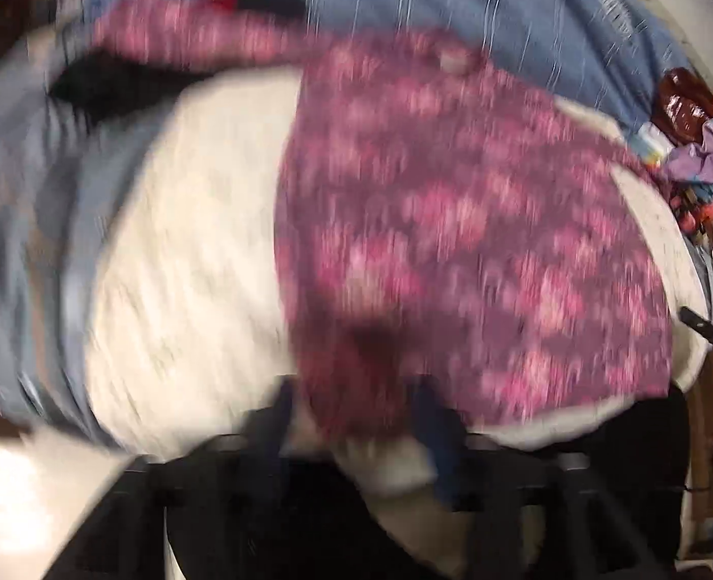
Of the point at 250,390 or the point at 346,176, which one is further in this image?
the point at 346,176

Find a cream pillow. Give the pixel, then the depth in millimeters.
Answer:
(186, 273), 188 millimeters

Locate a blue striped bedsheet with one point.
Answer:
[472,14]

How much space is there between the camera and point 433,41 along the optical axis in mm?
362

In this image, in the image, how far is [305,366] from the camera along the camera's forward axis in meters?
0.178

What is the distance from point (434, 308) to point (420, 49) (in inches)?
15.61

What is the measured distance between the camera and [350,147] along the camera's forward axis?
0.238 meters

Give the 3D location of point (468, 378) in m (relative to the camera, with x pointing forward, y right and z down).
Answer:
(0.184, 0.071, 0.055)

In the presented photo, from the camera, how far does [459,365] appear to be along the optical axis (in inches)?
7.35

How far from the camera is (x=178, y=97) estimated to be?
26.8 cm

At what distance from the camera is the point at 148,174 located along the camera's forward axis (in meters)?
0.219

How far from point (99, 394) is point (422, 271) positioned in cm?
24.4

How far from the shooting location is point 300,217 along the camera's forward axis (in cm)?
20.8

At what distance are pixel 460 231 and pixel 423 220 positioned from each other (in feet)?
0.094

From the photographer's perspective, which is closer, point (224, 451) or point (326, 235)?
point (224, 451)

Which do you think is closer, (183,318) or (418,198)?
(183,318)

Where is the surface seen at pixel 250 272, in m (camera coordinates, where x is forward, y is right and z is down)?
(0.192, -0.067, -0.012)

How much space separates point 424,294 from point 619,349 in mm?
168

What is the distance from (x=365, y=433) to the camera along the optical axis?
17.1 cm
